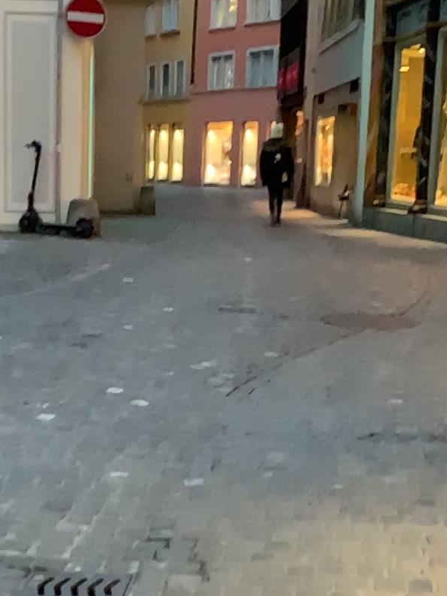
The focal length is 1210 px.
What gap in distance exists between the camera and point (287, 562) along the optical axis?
3497mm

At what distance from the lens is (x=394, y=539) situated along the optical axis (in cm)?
369

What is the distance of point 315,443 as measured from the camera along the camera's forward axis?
15.7 ft

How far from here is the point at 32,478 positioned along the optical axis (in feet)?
14.1
